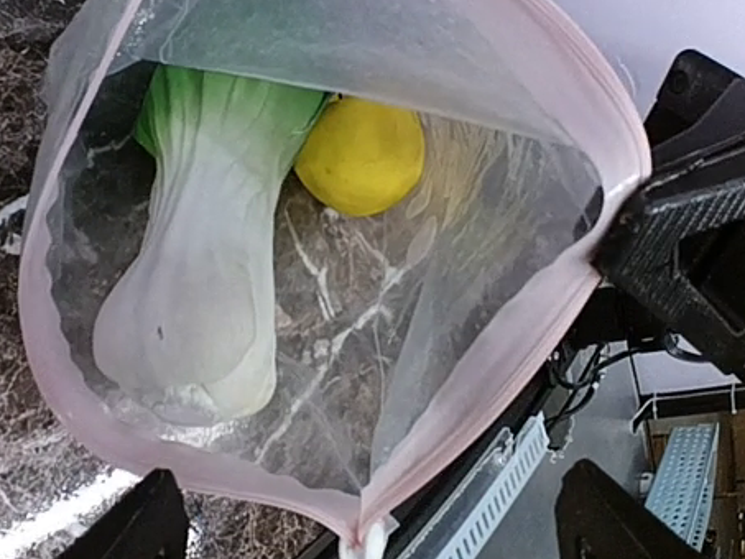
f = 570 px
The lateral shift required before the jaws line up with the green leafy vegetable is 50 mm to the left.
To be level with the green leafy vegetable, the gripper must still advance 57 mm.
